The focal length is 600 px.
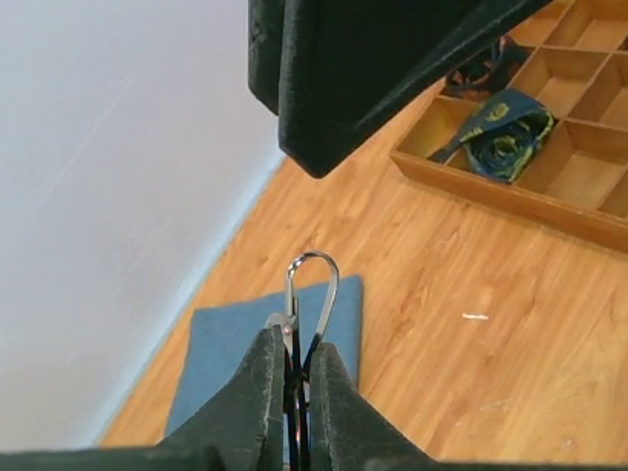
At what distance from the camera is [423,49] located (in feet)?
0.364

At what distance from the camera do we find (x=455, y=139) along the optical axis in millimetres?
643

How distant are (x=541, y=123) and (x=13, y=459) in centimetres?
59.7

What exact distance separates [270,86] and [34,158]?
2.100ft

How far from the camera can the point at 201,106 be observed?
0.828 metres

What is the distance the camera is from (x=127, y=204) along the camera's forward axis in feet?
2.575

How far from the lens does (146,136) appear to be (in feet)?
2.574

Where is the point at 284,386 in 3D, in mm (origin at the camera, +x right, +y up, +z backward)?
(-5, -27, -106)

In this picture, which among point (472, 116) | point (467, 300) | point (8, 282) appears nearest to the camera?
point (467, 300)

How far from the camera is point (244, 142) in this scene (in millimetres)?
884

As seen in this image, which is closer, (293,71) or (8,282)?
(293,71)

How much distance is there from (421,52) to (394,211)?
600mm

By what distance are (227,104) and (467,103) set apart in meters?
0.347

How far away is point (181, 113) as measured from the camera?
81.1 cm

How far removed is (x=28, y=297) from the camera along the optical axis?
72.3 centimetres

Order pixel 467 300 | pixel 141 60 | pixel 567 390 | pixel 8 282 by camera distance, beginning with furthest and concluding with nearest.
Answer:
pixel 141 60 > pixel 8 282 > pixel 467 300 > pixel 567 390

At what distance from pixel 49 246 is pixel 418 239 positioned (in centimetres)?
44.6

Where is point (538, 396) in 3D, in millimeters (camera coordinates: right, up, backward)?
(185, -133, -488)

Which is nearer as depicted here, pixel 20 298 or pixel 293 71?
pixel 293 71

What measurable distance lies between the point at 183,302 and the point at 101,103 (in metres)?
0.289

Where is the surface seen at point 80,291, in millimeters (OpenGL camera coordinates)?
(-302, -72, -764)

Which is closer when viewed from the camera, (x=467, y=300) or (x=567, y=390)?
(x=567, y=390)

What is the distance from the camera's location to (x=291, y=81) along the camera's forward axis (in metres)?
0.110
